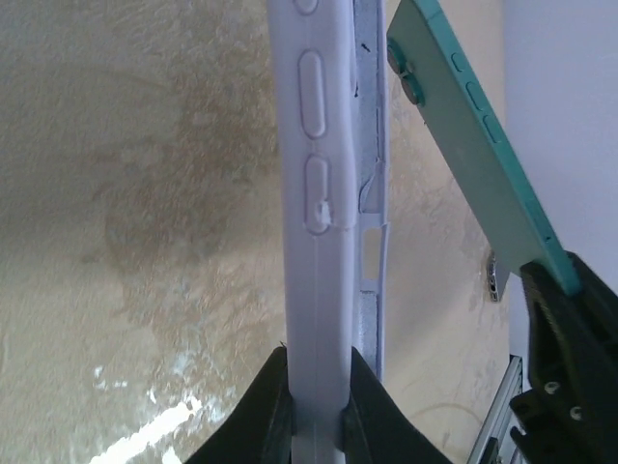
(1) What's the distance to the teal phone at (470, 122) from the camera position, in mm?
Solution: 150 millimeters
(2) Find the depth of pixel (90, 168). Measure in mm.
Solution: 123 millimeters
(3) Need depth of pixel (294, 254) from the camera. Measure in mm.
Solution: 61 millimeters
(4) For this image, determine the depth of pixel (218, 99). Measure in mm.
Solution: 162 millimeters
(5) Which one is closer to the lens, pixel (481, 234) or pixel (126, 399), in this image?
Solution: pixel (126, 399)
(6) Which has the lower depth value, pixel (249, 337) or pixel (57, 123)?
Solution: pixel (57, 123)
